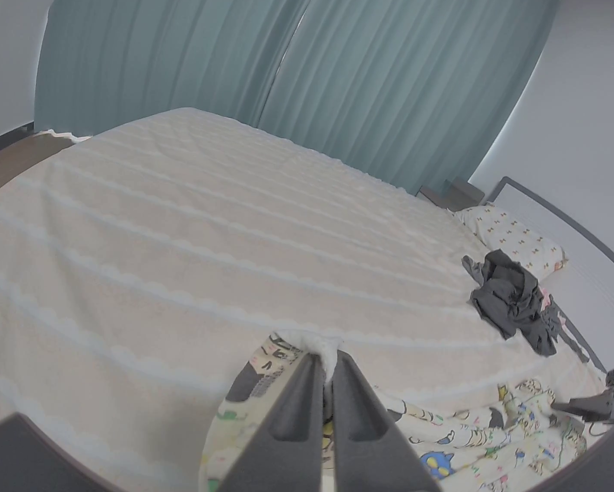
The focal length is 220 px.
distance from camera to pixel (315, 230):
42.9 cm.
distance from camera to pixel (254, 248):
31.9 cm.
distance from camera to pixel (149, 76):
91.1 cm.
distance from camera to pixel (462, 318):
37.6 cm.
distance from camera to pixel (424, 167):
147.1 cm.
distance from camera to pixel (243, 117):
113.6 cm.
